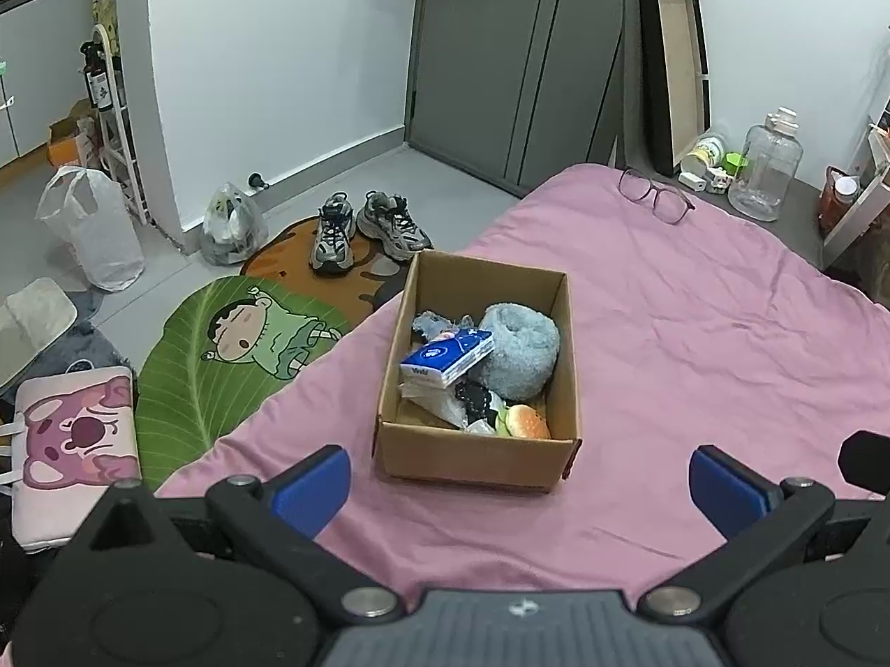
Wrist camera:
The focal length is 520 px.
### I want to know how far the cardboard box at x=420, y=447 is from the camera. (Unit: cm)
38.5 centimetres.

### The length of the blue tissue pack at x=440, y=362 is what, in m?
0.084 metres.

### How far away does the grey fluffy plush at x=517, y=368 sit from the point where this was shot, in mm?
466 millimetres.

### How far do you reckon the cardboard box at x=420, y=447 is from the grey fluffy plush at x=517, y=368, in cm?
12.2 centimetres.

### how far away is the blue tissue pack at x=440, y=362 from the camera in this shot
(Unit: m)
0.424 metres.

